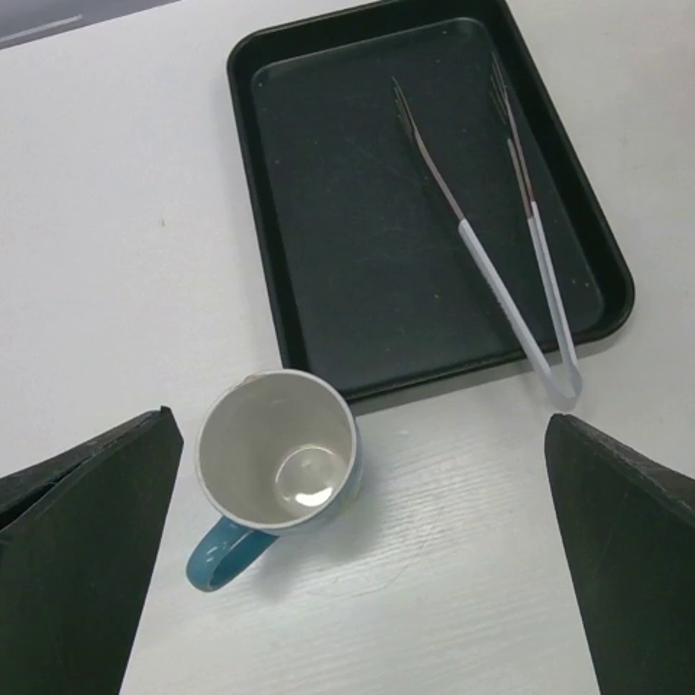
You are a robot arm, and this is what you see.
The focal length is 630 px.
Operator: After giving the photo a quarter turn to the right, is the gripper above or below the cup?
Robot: below
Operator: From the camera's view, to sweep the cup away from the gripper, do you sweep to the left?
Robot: yes
